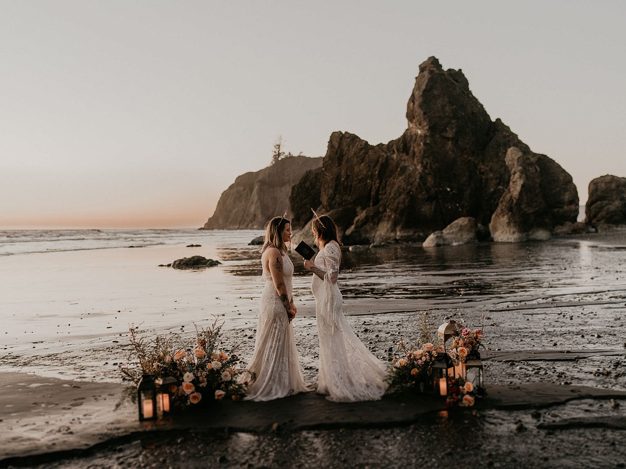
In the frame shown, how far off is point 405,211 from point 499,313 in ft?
194

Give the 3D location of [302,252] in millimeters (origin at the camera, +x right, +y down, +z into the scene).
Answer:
(-152, 260, 7924)

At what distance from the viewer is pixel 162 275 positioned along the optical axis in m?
28.6

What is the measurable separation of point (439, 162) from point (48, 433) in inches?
2952

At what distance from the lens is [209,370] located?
305 inches

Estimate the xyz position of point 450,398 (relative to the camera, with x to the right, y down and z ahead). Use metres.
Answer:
(1.84, 2.19, 7.29)

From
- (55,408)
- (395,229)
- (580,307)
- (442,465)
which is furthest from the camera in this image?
(395,229)

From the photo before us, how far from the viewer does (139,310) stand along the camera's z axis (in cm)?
1699

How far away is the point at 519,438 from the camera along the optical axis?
611cm

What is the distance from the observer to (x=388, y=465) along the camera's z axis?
553 cm

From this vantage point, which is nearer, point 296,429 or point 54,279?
point 296,429

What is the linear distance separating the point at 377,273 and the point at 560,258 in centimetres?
1243

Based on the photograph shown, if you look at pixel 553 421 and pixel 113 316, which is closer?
pixel 553 421

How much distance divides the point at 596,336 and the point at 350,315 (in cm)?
626

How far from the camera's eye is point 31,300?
19748mm

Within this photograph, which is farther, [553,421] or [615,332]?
[615,332]

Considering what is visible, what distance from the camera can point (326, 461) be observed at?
18.6 feet

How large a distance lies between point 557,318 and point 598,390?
253 inches

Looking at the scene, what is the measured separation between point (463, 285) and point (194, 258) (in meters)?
18.7

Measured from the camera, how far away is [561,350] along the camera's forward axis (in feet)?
33.8

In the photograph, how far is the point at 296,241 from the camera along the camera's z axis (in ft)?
234

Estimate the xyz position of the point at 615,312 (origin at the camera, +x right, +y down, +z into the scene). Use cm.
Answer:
(775, 202, 1407)

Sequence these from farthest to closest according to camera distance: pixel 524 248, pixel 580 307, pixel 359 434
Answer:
pixel 524 248 → pixel 580 307 → pixel 359 434
